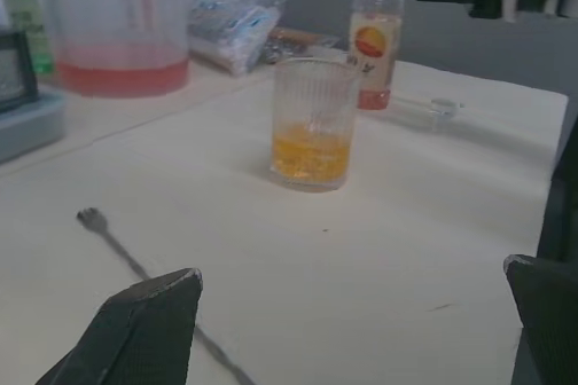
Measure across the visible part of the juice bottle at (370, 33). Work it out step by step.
Actual size: about 5.8 cm
Endpoints: (350, 31), (399, 37)
Apparent size = sqrt((399 - 350)^2 + (37 - 31)^2) = 49 px
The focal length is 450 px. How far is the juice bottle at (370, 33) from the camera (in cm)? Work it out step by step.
Depth = focal length * actual size / apparent size = 450 * 5.8 / 49 = 53.3 cm
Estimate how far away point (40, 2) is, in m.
0.477
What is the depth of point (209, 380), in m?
0.212
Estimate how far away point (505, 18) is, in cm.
42.9
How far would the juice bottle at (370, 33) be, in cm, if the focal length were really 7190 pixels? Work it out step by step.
Depth = focal length * actual size / apparent size = 7190 * 5.8 / 49 = 851.1 cm
